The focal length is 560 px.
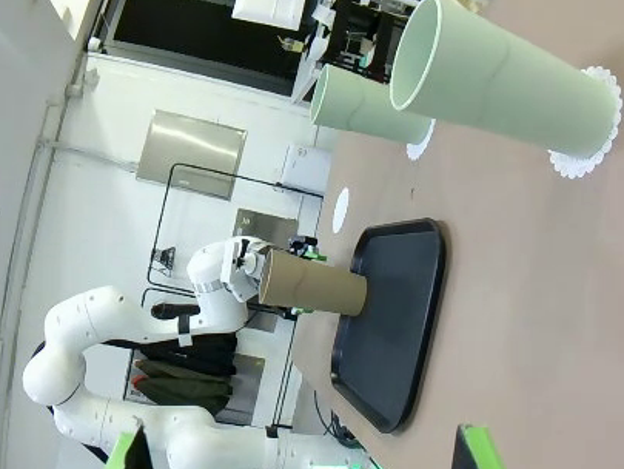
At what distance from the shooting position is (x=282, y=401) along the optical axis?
4576mm

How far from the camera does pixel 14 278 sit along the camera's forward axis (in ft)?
12.92

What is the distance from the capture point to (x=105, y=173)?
4334mm

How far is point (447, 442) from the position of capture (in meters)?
0.51

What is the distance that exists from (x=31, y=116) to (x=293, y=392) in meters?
3.05

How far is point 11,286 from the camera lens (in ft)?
12.81

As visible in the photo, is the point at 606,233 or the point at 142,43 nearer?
the point at 606,233

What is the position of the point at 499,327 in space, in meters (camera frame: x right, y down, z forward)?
(0.170, 0.081, 0.478)

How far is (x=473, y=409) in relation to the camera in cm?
48.1

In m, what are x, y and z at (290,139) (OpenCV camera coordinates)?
(-0.177, -0.797, 4.637)

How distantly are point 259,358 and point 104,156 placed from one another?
2.12m

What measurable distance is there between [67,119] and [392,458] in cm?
440.6

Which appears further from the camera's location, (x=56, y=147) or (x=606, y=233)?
(x=56, y=147)

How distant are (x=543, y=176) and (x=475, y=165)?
141 millimetres

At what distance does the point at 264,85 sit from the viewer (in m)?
4.64

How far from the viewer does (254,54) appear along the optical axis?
4611 mm

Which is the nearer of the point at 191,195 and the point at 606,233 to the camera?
the point at 606,233
